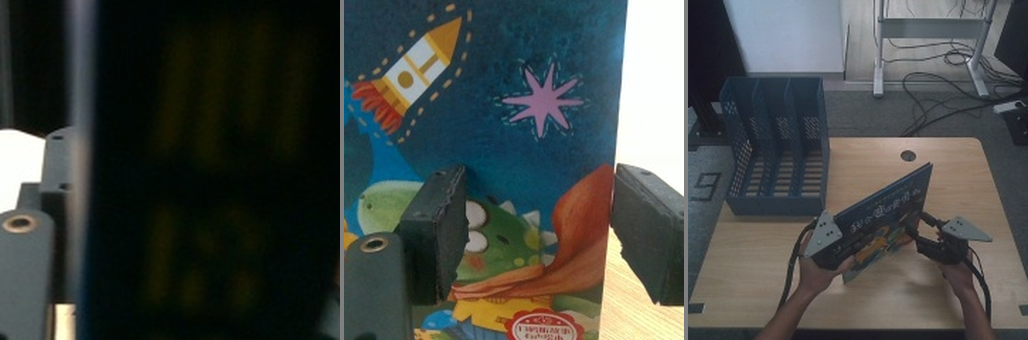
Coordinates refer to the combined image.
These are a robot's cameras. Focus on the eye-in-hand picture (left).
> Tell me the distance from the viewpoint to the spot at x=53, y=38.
Looks like 1.47 m.
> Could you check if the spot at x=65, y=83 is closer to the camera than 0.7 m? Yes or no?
No
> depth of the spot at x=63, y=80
It's about 1.52 m away.
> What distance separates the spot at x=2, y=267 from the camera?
I'd say 0.07 m.
